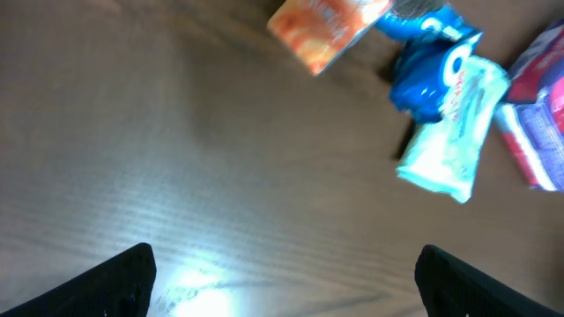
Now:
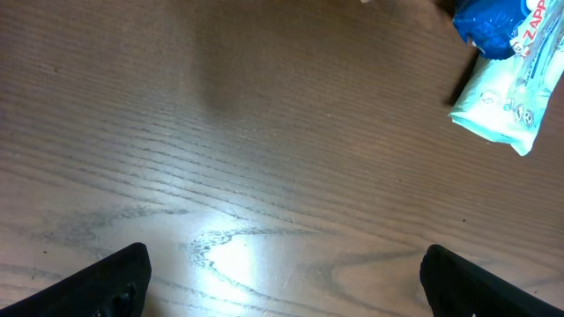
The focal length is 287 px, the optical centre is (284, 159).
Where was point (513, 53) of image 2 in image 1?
[442, 118]
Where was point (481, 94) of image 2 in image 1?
[421, 152]
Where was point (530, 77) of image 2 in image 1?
[461, 135]
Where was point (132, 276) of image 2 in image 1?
on the gripper
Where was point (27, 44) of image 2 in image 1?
[1, 116]
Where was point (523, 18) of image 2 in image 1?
[446, 91]
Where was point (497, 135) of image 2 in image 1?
[438, 186]
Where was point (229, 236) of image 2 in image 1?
[196, 291]
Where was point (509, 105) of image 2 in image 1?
[446, 160]
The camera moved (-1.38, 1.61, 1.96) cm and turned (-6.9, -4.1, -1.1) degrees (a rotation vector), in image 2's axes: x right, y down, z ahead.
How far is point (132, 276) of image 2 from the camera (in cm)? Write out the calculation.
In image 1: it moves with the camera, so can't triangulate
Depth ≈ 9.0 cm
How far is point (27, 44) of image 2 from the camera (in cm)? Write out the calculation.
In image 1: (1, 116)
Lens distortion: small
Corrected for the turn = (1, 116) rotated by (6.9, 4.1, 1.1) degrees = (34, 79)
Parallax in y = 79 − 44 = 35 px
Pixels from centre = 79 − 159 = -80 px
Depth = (focal length × move down − pixels from centre × move ahead) ÷ parallax = (287 × 1.61 − (-80) × 1.96) ÷ 35 = (462.07 − (-156.8)) ÷ 35 = 618.87 ÷ 35 = 17.7 cm
